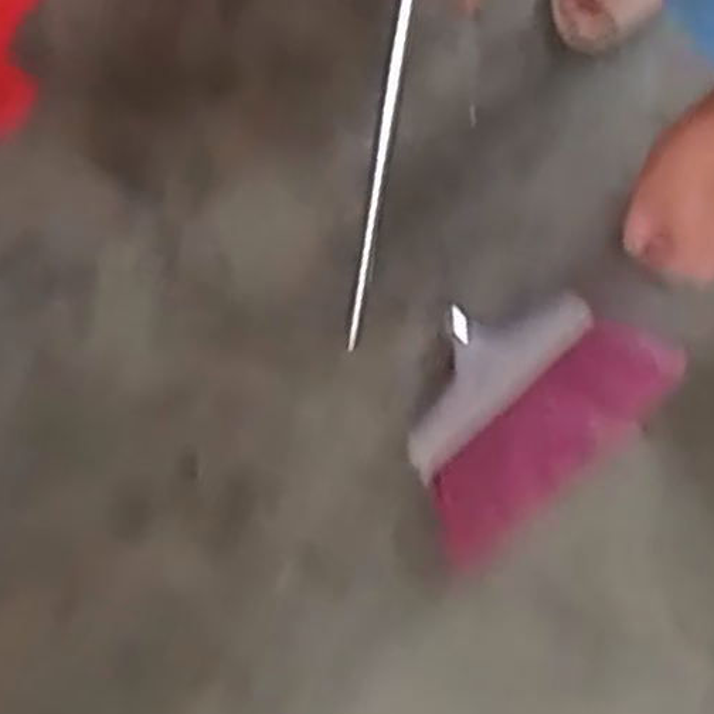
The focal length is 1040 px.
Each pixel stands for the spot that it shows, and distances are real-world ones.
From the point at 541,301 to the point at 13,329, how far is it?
0.57 m

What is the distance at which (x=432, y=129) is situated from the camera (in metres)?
1.12

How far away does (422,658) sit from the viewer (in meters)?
1.10

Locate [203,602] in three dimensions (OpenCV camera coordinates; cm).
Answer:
(-14.7, 23.8, 111.4)

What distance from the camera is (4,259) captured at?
118.7cm

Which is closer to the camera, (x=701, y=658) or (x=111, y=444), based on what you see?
(x=701, y=658)

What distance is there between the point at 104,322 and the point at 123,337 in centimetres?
2.8

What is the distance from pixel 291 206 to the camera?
1127 mm

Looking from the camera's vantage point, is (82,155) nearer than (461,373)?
No

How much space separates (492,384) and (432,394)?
0.06 metres

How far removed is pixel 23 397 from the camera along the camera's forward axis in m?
1.16

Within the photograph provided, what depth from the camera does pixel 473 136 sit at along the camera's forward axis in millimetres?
1115

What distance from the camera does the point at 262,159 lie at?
3.731 feet

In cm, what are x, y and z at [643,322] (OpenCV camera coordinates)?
(29.2, -3.4, 103.7)

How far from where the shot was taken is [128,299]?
1149mm

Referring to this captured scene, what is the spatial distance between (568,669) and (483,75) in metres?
0.62

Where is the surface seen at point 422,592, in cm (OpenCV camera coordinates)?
(7.1, 23.5, 110.7)

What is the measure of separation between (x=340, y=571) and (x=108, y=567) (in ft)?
0.75

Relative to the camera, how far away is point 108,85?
3.911 feet

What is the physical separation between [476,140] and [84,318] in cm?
45.9
